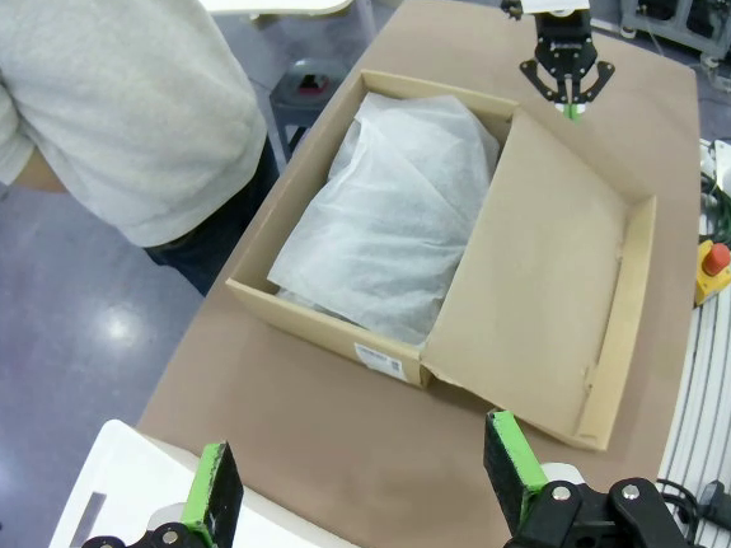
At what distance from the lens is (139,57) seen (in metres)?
0.475

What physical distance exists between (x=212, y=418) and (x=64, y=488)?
61.81 inches

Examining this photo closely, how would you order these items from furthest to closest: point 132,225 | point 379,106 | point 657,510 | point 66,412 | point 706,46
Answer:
1. point 706,46
2. point 66,412
3. point 132,225
4. point 379,106
5. point 657,510

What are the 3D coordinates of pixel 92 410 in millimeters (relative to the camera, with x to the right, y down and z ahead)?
(-1109, 547, 1592)

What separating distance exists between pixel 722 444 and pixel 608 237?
1.205ft

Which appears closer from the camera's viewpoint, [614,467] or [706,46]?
[614,467]

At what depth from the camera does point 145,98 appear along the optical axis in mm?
505

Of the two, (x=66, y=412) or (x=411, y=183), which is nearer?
(x=411, y=183)

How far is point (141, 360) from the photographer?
5.435ft

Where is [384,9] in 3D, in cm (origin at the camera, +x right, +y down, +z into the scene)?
(11.1, -142.5, 221.1)

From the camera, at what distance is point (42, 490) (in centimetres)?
146.1

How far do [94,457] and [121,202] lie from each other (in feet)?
1.221

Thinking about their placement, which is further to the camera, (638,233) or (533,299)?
(638,233)

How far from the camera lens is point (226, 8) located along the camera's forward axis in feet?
2.978

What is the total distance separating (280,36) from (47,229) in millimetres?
1647

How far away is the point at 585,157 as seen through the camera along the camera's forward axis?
0.532 metres

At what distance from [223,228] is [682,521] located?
87.3 cm

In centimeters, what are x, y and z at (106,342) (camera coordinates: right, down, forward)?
(-108.9, 28.3, 171.6)

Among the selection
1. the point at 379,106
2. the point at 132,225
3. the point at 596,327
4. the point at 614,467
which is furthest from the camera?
the point at 132,225

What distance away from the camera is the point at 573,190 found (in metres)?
0.503

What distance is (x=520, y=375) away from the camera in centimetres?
42.7

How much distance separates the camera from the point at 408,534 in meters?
0.430

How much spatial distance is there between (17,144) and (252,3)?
65.3cm
